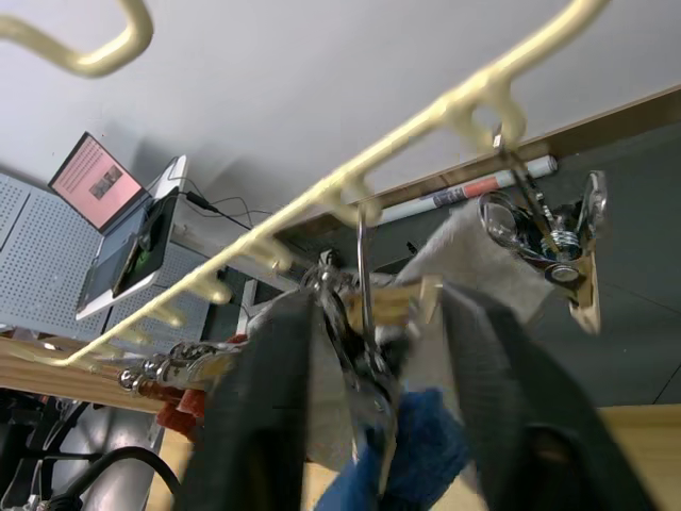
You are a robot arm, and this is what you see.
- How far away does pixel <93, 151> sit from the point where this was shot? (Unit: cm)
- 106.6 centimeters
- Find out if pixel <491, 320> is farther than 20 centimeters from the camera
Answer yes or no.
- no
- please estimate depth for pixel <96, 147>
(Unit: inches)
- 41.6 inches
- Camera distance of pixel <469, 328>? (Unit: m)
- 0.086 meters
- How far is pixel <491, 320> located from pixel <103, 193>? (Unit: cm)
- 128.7 centimeters
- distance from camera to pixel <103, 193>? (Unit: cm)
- 115.0 centimeters
